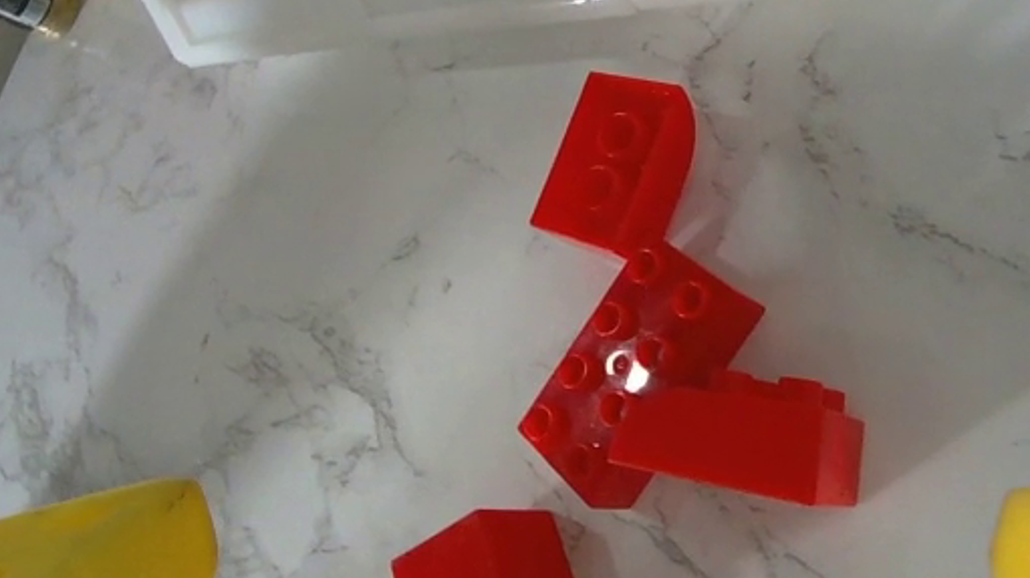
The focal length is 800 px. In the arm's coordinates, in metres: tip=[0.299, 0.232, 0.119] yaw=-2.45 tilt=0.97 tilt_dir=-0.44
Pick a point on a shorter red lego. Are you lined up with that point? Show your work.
Shorter red lego: at (785, 440)
Going straight down, the gripper lands at: (856, 542)
Gap right in the picture ≈ -0.002 m
Gap up in the picture ≈ 0.019 m
Picture right, in the arm's axes = (cos(yaw), sin(yaw)) = (cos(-2.45), sin(-2.45)) = (-0.770, -0.638)
Picture up, in the arm's axes = (-sin(yaw), cos(yaw)) = (0.638, -0.770)
Move = gap right · picture right + gap up · picture up = -0.002 · (-0.770, -0.638) + 0.019 · (0.638, -0.770) = (0.014, -0.013) m
Target = tip + move = (0.299, 0.232) + (0.014, -0.013) = (0.313, 0.219) m
Distance to move = √(0.014² + (-0.013)²) = 0.019 m
Lined up (within 0.02 m)? 0.019 < 0.02, so yes
